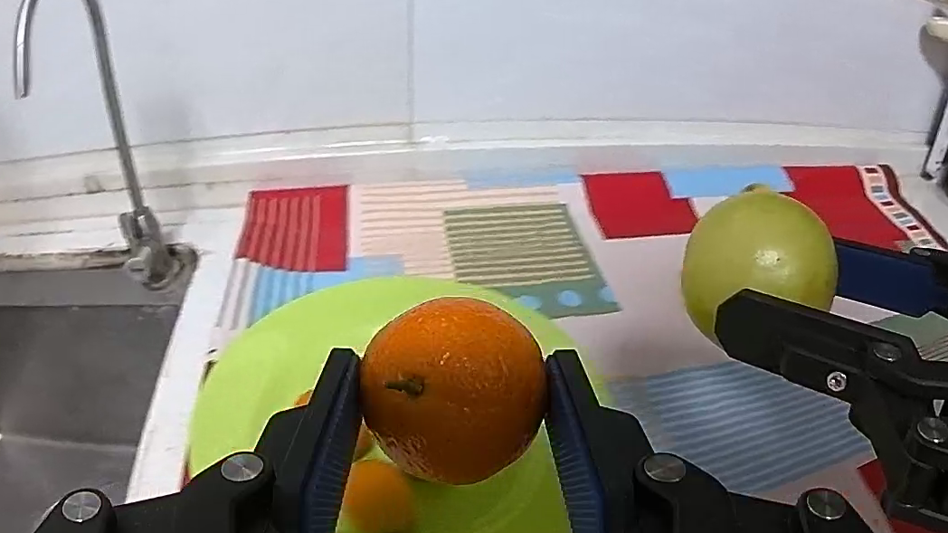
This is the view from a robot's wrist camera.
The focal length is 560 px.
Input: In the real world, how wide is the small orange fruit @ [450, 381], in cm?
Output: 3.8 cm.
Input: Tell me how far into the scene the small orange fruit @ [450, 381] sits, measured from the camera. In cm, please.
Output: 10.2 cm.
